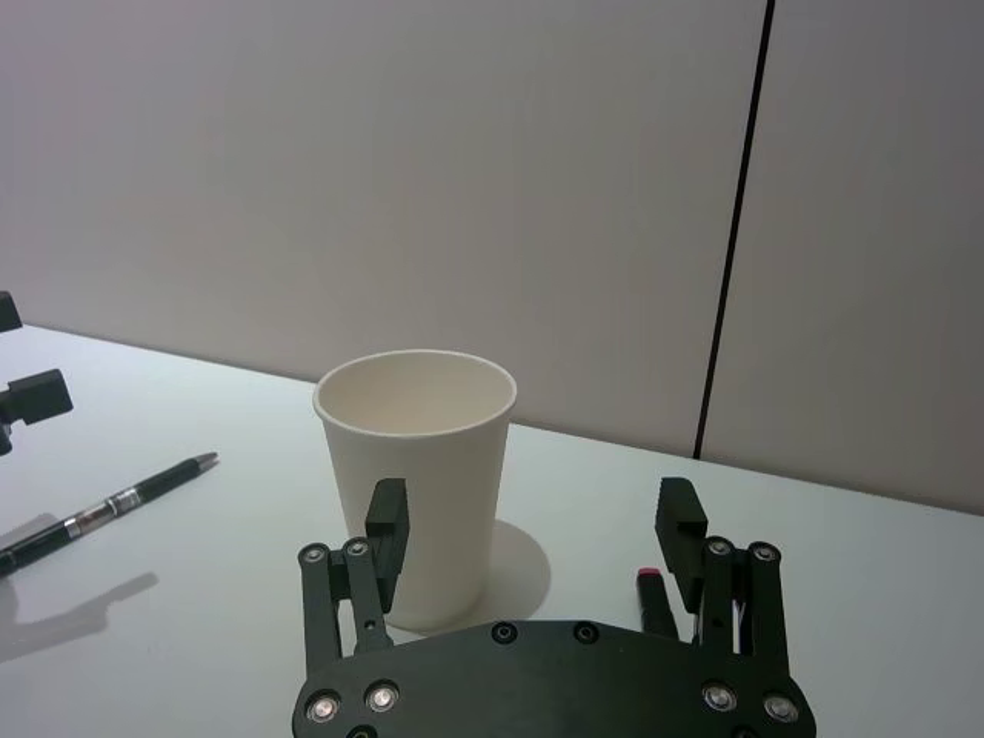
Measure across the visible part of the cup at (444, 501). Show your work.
Actual span ≈ 12.8 cm
Edge pixels: (403, 351), (472, 605)
Apparent span = √((472 - 403)² + (605 - 351)²) = 263 px
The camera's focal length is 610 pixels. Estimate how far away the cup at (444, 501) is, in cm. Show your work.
Distance = focal length · actual span / apparent span = 610 · 12.8 / 263 = 29.7 cm
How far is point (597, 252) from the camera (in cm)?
40.3
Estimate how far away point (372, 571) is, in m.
0.14
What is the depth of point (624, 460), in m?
0.43
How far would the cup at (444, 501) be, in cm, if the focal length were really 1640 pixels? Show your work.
Distance = focal length · actual span / apparent span = 1640 · 12.8 / 263 = 79.8 cm
